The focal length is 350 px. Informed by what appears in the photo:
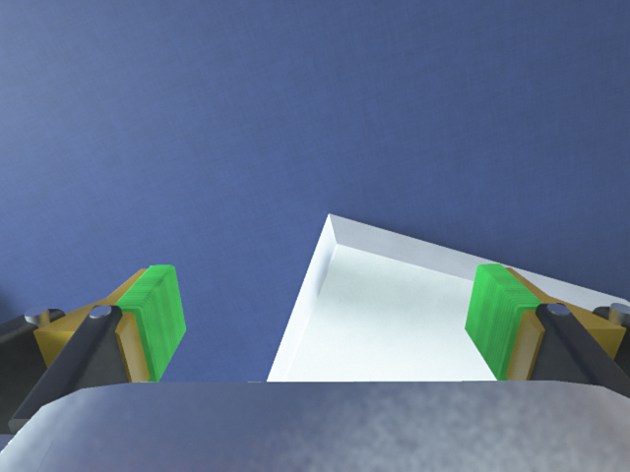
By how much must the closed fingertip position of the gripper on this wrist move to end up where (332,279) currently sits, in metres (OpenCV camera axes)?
(0.004, -0.002, 0.034)

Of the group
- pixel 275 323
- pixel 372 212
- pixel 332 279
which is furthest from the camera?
pixel 275 323

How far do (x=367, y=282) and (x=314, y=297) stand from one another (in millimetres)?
24

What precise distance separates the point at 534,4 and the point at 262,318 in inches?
7.44

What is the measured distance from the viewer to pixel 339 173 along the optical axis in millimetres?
162

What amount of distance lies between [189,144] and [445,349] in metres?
0.151

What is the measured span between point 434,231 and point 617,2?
116 millimetres

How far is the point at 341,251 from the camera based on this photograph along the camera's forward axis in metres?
0.140

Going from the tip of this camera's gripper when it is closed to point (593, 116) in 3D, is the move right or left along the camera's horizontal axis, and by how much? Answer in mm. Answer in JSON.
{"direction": "right", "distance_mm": 123}

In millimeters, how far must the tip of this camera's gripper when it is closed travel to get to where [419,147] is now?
89

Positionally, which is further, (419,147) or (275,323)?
(275,323)

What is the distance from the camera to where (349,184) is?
0.165 metres

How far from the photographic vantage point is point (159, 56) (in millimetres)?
138

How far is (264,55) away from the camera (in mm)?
140

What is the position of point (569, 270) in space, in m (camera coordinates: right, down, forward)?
(0.141, 0.019, 0.193)

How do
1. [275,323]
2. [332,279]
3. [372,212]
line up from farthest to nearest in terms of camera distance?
[275,323] > [372,212] > [332,279]

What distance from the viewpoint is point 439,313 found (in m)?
0.156

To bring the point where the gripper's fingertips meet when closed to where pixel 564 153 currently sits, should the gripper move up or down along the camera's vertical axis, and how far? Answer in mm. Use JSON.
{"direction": "up", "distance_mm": 59}

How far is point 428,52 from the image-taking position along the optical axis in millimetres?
143

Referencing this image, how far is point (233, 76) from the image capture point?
142mm

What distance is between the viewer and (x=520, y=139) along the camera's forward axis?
16.0 centimetres

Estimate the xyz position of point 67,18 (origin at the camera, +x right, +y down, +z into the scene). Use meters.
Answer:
(-0.093, -0.082, 0.131)

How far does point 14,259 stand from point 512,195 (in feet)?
0.812

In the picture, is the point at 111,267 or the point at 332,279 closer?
the point at 332,279

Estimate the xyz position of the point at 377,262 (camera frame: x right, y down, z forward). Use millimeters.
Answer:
(26, 11, 143)

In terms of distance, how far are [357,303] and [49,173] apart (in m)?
0.148
